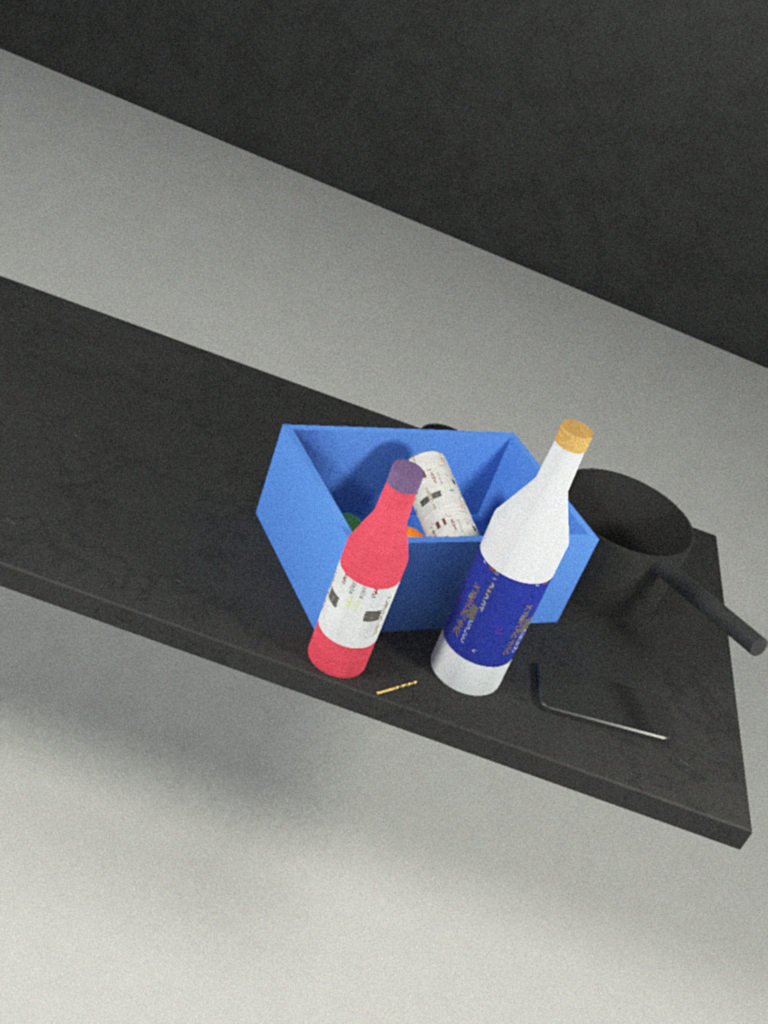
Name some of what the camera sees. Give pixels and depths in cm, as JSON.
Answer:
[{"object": "bottle", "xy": [510, 572], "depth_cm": 113.3}]

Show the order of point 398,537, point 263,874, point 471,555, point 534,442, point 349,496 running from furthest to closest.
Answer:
1. point 534,442
2. point 263,874
3. point 349,496
4. point 471,555
5. point 398,537

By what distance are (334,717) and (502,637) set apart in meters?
1.158

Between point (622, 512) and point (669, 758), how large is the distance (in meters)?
0.375

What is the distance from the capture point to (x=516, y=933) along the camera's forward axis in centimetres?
200.5

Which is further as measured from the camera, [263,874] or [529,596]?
[263,874]

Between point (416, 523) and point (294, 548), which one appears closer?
point (294, 548)

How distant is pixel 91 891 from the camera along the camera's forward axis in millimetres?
1825

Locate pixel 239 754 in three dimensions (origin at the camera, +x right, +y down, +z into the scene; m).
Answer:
(-0.255, 0.428, 2.136)

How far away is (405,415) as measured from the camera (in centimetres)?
331.0

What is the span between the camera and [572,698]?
1250mm

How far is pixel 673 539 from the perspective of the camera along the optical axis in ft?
4.810

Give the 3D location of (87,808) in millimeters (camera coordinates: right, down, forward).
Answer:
(-476, 476, 1945)

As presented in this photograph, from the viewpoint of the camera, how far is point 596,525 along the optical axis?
1.528 meters

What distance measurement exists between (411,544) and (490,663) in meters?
0.141

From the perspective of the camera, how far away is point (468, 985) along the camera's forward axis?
1.895 metres

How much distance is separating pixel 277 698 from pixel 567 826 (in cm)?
58.8

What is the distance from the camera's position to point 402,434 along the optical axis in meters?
1.357
